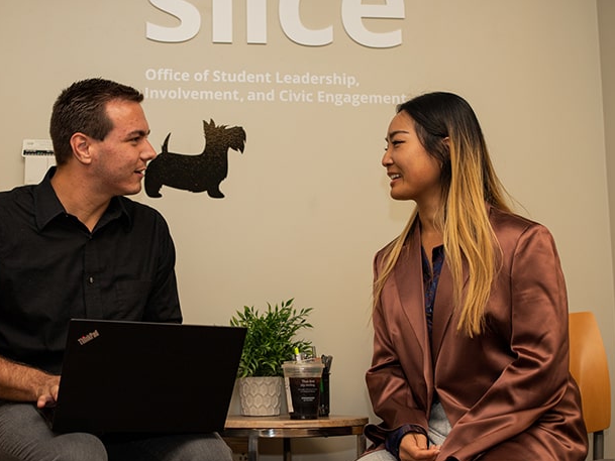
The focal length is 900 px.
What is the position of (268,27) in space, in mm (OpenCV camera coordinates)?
(-142, -733, 3213)

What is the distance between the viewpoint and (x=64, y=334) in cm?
235

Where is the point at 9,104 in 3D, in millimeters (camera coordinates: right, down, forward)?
(-1026, -434, 3034)

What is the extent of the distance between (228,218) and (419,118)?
94 cm

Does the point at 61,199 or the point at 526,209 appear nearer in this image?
the point at 61,199

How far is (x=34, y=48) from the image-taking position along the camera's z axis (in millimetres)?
3069

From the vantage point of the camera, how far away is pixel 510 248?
222cm

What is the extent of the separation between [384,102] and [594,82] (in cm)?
81

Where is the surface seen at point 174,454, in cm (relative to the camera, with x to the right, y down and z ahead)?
(-33, 55, 220)

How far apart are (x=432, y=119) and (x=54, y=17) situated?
1.47 metres

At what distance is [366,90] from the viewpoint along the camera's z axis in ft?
10.7

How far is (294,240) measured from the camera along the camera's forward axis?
3.16 meters

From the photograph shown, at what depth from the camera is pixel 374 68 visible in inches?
128

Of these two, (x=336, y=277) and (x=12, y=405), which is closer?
(x=12, y=405)

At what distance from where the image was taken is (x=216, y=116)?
124 inches

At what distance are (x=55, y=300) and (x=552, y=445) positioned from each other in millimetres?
1291

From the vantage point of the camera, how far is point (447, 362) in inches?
87.5

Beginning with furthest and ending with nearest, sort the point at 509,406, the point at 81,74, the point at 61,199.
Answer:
the point at 81,74
the point at 61,199
the point at 509,406

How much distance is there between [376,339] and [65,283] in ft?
2.80

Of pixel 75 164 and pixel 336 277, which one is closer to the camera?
pixel 75 164

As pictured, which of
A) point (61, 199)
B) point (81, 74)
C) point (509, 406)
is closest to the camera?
point (509, 406)

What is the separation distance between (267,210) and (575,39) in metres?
1.35

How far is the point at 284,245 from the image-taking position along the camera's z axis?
315cm
